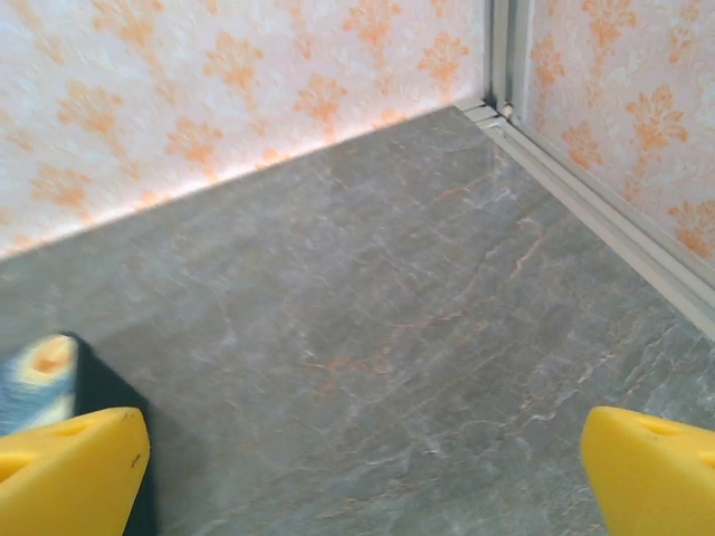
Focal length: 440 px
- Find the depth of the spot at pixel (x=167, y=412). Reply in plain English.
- The range from the camera to the spot at pixel (x=167, y=412) is 27.9 cm.
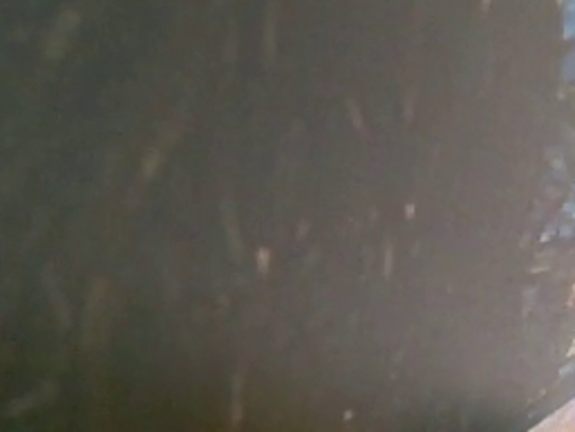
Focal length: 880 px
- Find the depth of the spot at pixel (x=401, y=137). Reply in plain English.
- The range from the camera to the spot at pixel (x=401, y=137) is 6.9 cm.
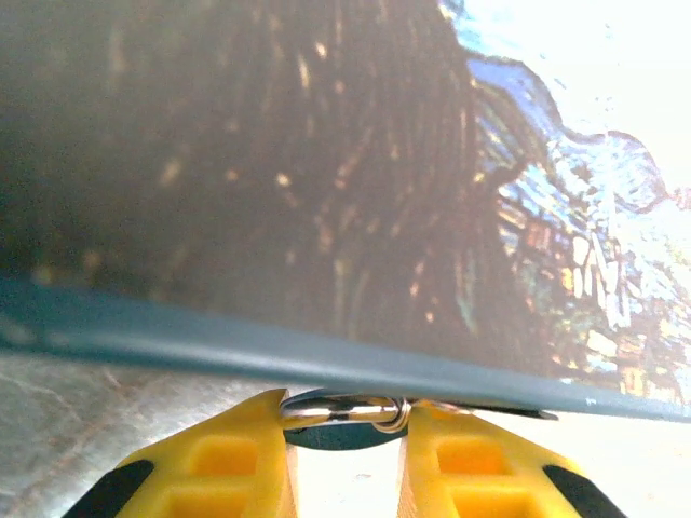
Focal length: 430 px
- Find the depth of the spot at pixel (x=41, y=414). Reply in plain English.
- The range from the camera to the spot at pixel (x=41, y=414) is 9.1 cm.
